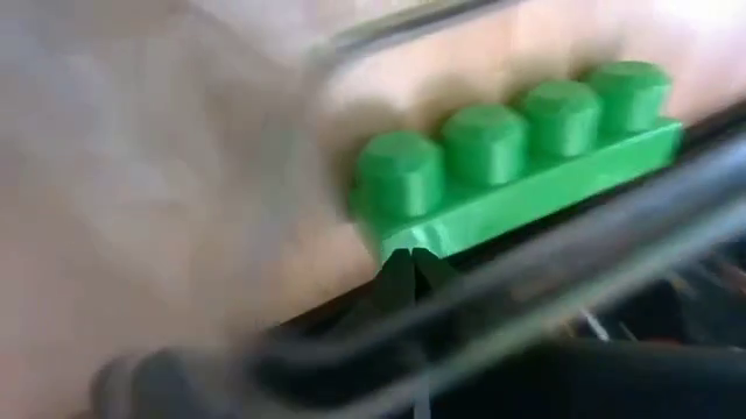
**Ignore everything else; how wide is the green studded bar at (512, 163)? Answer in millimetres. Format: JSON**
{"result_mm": 45}

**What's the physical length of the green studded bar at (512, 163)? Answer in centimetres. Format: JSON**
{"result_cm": 12.5}

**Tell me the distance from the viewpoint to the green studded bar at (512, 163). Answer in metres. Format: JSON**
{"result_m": 0.127}

